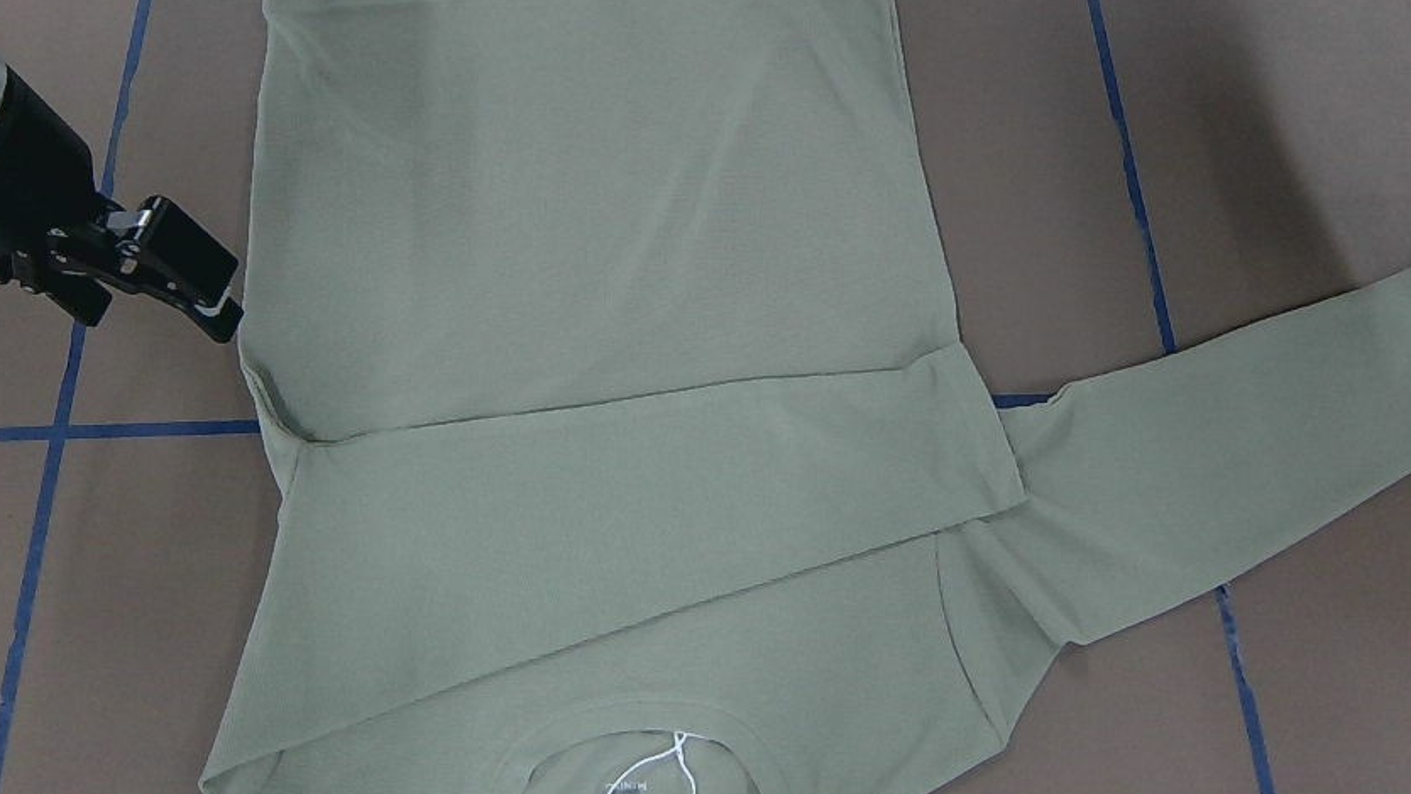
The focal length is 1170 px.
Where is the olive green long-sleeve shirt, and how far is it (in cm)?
(596, 364), 84.2 cm
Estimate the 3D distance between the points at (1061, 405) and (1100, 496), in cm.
6.8
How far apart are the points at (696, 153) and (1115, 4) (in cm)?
39.7
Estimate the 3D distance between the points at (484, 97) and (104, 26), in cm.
32.1
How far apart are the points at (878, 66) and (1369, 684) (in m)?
0.565
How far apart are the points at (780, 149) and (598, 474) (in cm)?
29.5
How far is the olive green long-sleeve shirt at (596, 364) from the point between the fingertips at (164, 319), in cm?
29.6
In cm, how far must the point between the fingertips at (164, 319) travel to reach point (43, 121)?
15.3
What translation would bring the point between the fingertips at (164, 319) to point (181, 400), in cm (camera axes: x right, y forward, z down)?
-6.9, 17.2, 6.6
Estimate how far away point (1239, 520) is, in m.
0.815
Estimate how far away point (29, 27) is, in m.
0.948
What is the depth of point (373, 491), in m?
0.795
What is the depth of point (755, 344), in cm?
85.2
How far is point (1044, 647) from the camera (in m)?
0.774
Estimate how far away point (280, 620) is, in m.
0.751
